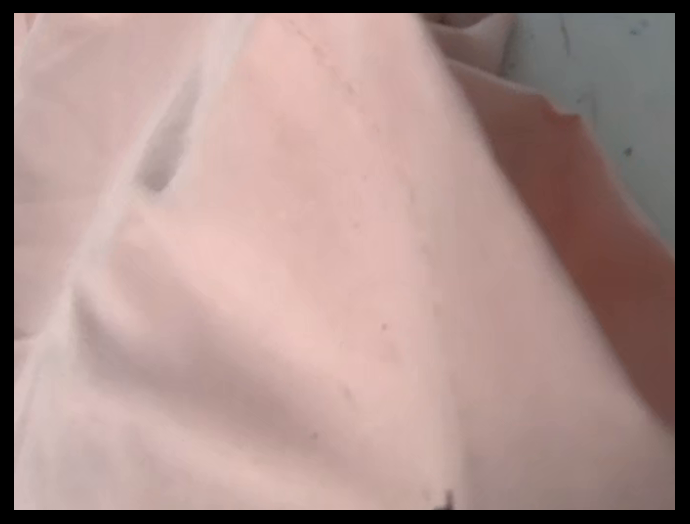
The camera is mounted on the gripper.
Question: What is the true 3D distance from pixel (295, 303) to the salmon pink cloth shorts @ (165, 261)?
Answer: 4 centimetres

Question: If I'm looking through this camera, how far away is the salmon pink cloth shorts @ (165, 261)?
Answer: 15 centimetres

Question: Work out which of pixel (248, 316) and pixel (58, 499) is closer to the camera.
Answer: pixel (248, 316)

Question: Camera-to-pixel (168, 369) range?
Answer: 14 centimetres

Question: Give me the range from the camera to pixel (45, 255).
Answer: 23 centimetres

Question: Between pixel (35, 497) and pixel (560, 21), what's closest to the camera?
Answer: pixel (560, 21)

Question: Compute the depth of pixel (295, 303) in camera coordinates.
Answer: 12 centimetres

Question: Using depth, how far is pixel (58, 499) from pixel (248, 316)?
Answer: 6 centimetres

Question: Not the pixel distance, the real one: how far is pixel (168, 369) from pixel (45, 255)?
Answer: 10 centimetres

